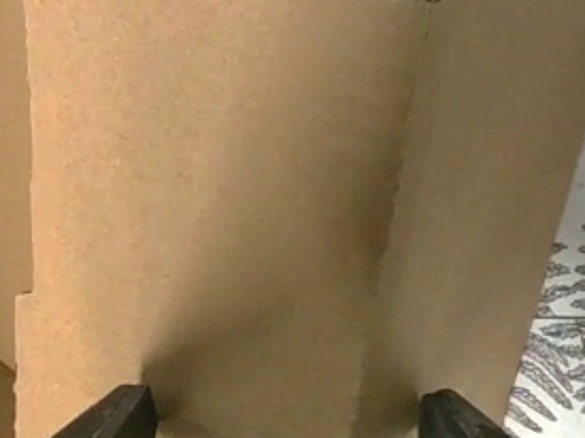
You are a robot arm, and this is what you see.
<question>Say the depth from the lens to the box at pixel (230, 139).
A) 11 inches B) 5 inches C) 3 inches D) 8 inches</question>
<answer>B) 5 inches</answer>
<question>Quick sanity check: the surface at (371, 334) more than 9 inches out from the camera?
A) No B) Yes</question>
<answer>A) No</answer>
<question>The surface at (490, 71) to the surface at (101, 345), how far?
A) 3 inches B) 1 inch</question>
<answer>A) 3 inches</answer>
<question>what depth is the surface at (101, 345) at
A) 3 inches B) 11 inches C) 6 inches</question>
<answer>C) 6 inches</answer>
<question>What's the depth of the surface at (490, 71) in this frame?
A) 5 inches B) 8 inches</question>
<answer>A) 5 inches</answer>
